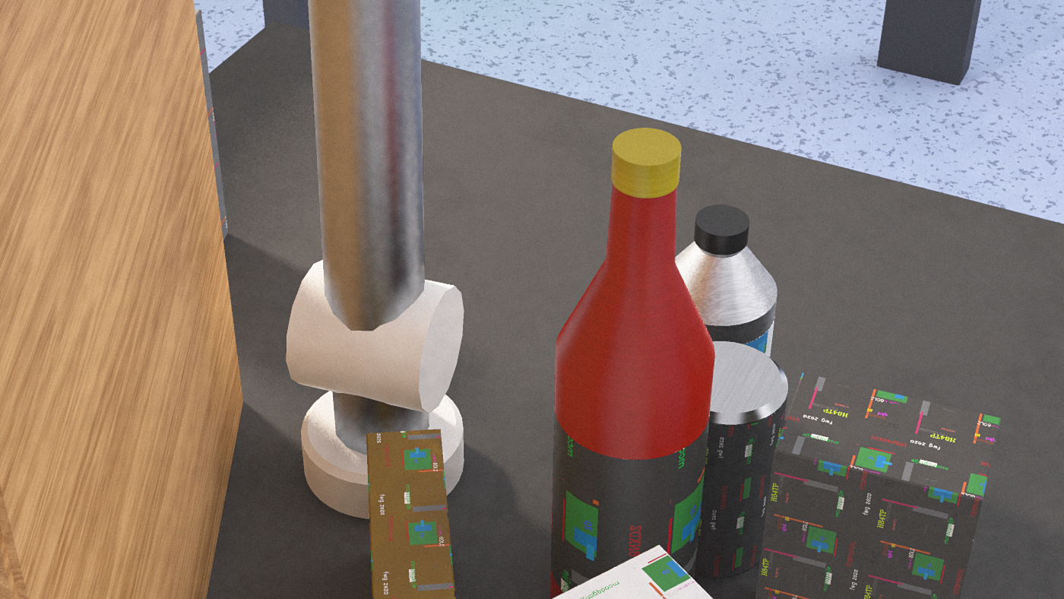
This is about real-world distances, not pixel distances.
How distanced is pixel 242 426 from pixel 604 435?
322mm

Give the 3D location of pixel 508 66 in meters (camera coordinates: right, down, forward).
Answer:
(-0.039, -0.376, 2.843)

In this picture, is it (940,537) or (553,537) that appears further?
(553,537)

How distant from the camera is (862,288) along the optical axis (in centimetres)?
118.2

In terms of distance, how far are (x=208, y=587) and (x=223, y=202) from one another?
33.1 centimetres

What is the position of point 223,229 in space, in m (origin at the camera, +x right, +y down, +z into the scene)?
(-0.213, -0.048, 1.213)

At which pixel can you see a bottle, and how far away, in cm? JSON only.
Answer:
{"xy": [631, 385], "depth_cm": 80.7}

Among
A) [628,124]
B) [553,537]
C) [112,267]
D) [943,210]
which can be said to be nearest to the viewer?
[112,267]

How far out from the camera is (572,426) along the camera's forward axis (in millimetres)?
837

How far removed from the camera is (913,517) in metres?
0.822

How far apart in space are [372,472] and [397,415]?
8.1 centimetres

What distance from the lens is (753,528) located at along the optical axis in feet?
3.129

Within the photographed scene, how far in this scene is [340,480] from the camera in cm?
99.0

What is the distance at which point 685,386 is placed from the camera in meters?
0.814

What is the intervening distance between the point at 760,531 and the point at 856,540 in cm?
12.2

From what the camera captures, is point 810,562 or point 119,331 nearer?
point 119,331

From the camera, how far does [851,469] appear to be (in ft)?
2.685

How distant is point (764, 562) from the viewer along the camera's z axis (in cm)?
87.3
